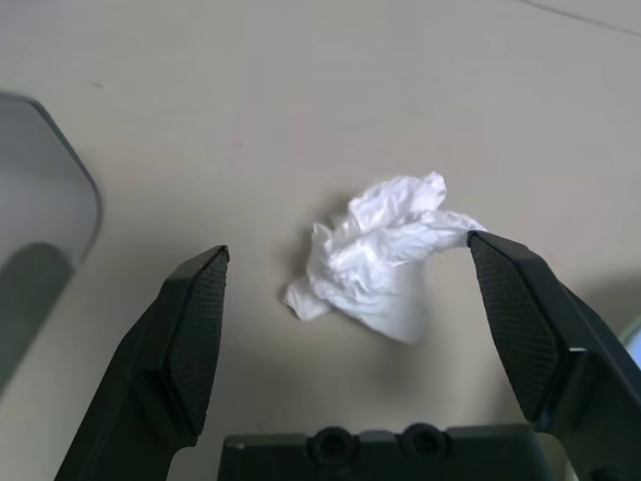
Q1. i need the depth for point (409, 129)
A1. 0.180m

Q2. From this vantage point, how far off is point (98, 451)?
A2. 0.065m

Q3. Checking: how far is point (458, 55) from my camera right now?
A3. 0.213m

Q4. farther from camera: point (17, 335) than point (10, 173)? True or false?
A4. false

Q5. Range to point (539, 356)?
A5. 0.086m

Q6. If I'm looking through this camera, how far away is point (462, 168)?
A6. 0.170m

